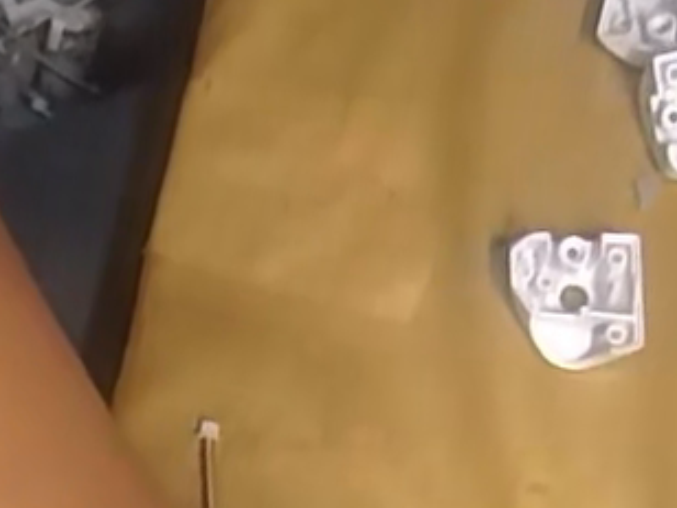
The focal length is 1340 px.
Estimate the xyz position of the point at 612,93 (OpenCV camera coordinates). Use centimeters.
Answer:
(7.2, -4.2, 35.7)

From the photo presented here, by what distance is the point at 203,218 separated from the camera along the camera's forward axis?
352 millimetres

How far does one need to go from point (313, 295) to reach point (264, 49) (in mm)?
70

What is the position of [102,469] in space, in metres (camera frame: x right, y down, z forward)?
(-0.046, 0.042, 0.257)

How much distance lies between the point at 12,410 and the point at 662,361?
162 millimetres

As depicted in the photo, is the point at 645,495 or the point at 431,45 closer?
the point at 645,495

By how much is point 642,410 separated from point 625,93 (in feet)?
0.278

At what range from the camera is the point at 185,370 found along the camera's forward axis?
1.101ft

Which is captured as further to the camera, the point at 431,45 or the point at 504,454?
the point at 431,45

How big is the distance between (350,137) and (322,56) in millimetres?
25

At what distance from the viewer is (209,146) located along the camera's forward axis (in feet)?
1.181

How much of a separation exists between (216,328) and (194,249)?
0.023m

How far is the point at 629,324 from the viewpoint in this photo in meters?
0.324

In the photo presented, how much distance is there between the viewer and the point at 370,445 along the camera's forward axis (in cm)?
32.7

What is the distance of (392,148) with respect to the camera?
0.354 meters

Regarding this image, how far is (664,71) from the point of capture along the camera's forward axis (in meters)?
0.337

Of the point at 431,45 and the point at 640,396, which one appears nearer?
the point at 640,396

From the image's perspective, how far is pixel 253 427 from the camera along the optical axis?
32.9 cm

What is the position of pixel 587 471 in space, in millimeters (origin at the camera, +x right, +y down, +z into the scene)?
(60, 53, 322)

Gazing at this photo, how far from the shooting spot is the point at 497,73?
0.359 metres

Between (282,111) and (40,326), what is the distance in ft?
0.347
